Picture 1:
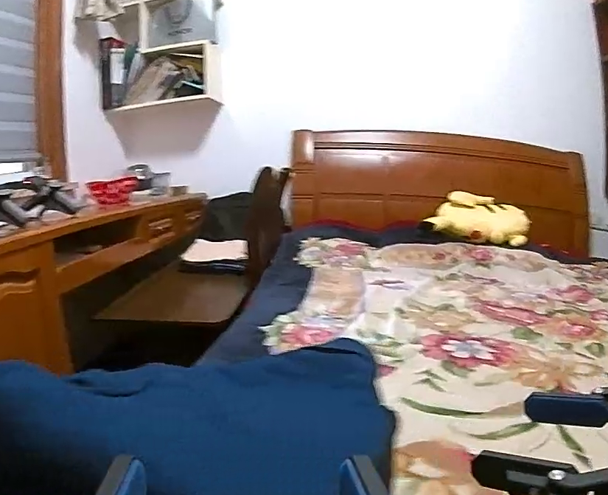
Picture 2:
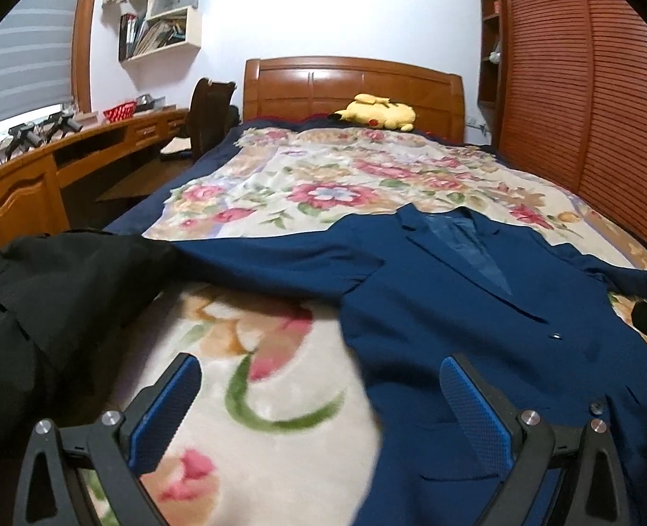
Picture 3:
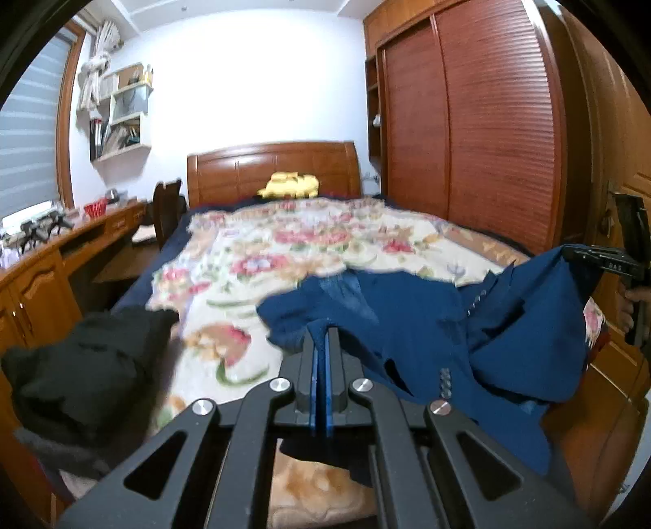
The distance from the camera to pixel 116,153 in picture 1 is 6.9 ft.
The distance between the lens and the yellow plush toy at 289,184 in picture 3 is 5.9 ft.
